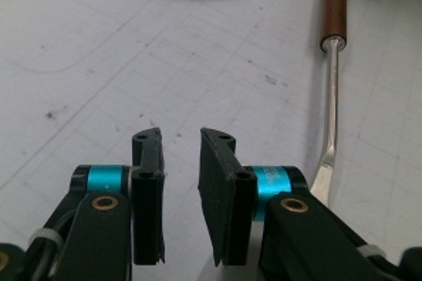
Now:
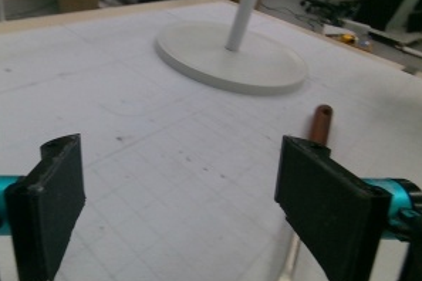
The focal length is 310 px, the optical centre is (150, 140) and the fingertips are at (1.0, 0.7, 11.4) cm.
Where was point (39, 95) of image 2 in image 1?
out of view
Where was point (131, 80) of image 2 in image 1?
[48, 6]
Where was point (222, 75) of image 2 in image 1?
out of view
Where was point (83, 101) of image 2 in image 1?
out of view
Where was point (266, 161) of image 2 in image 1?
[254, 100]
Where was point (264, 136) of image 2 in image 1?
[246, 61]
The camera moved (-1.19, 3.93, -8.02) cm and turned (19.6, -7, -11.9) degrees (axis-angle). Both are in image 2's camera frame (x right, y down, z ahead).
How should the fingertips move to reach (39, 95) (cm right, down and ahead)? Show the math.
Same point in image 1: out of view, so can't triangulate
Depth by eye ≈ 29.5 cm
Right of the camera = (x - centre x) * depth / focal length = (39 - 150) * 29.5 / 310 = -10.6 cm
Down from the camera = (y - centre y) * depth / focal length = (95 - 140) * 29.5 / 310 = -4.3 cm
From the fingertips = (right, down, depth) - fingertips = (-10.6, -4.3, 29.5) - (1.0, 0.7, 11.4) = (-11.6, -5.0, 18.1) cm
If I closed now, would that point be between the fingertips? no
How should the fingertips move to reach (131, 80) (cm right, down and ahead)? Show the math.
Same point in image 1: (48, 6)
Lens distortion: small
With the camera's turn undone = (48, 6) rotated by (-19.6, 7, 11.9) degrees = (111, 109)
Disparity in y = 109 - 80 = 29 px
Pixels from centre = 109 - 140 = -31 px
Depth = (focal length * move down - pixels from centre * move ahead) / disparity = (310 * 3.93 - (-31) * (-8.02)) / 29 = (1218.3 - 248.62) / 29 = 969.68 / 29 = 33.4 cm
Right of the camera = (x - centre x) * depth / focal length = (131 - 150) * 33.4 / 310 = -2.0 cm
Down from the camera = (y - centre y) * depth / focal length = (80 - 140) * 33.4 / 310 = -6.5 cm
From the fingertips = (right, down, depth) - fingertips = (-2.0, -6.5, 33.4) - (1.0, 0.7, 11.4) = (-3.0, -7.2, 22.0) cm
If I closed now, would that point be between the fingertips? no
